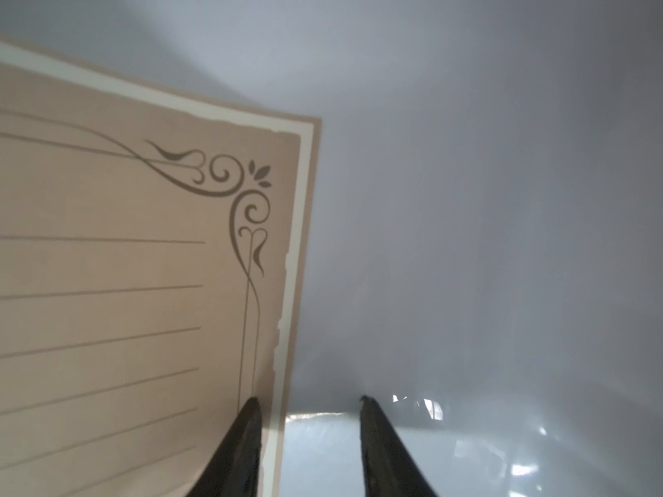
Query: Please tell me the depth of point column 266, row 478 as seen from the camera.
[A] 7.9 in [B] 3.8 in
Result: [B] 3.8 in
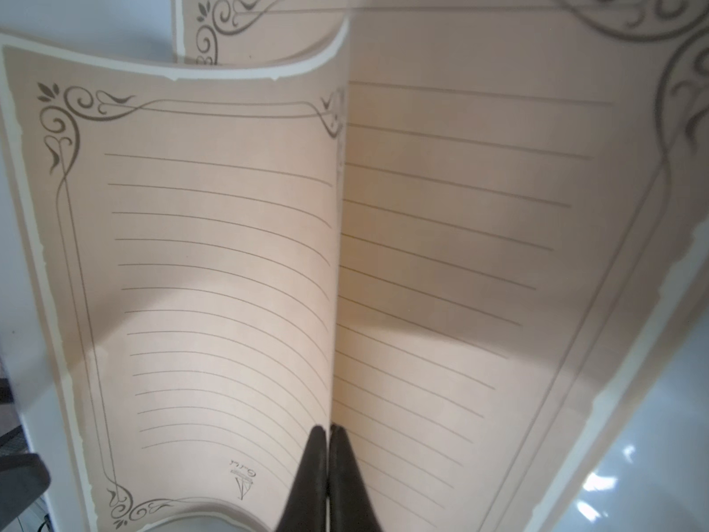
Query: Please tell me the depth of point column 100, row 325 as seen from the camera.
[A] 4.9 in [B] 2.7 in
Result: [A] 4.9 in
